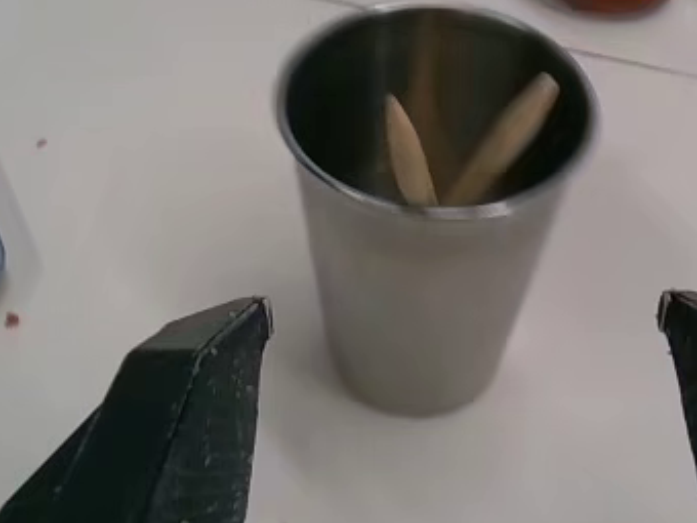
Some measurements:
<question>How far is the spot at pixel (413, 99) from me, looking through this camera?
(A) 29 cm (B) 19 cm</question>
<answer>B</answer>
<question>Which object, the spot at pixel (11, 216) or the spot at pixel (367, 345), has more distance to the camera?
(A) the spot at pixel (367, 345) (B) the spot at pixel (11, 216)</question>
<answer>B</answer>
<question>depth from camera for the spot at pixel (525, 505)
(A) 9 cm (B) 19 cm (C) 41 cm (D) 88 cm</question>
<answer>B</answer>
